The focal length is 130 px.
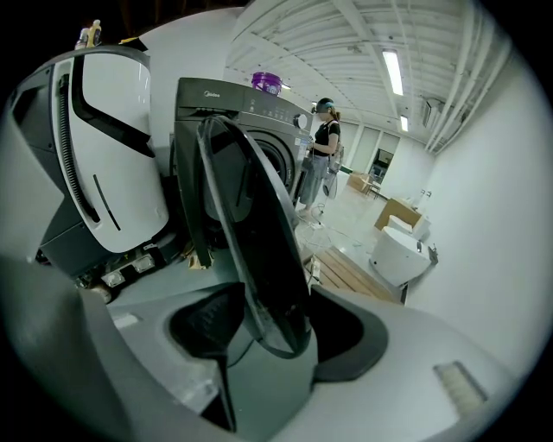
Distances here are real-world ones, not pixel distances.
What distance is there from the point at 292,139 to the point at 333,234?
146.3 cm

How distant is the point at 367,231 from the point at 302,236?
130.1 centimetres

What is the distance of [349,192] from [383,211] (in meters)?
1.863

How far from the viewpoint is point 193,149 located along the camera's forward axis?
1.104ft

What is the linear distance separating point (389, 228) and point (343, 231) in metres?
0.646

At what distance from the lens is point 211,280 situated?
0.627 meters

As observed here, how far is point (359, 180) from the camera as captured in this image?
3854mm

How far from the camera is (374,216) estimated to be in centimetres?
260.1

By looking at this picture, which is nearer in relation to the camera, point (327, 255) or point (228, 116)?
point (228, 116)

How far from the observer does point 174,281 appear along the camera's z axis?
557 mm

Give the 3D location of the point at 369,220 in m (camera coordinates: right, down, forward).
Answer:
(1.890, 0.000, 2.345)

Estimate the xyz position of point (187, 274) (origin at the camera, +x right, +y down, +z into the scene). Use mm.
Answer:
(-503, 299, 611)

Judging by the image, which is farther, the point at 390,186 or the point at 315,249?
the point at 390,186

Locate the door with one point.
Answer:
(250, 224)

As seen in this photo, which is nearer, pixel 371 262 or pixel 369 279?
pixel 369 279

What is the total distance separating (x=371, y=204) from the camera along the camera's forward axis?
3.298 meters

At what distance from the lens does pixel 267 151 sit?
1.660 feet

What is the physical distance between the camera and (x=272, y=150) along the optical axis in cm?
51.7
